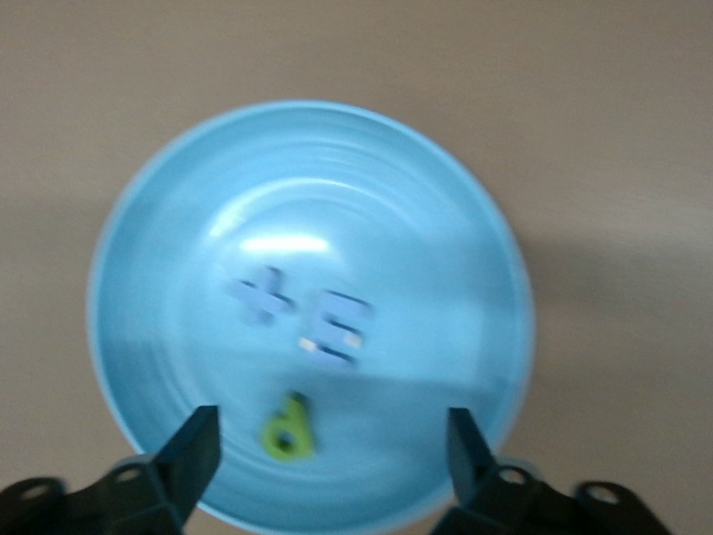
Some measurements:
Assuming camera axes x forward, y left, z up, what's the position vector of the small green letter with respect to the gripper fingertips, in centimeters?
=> (4.9, 2.5, -1.5)
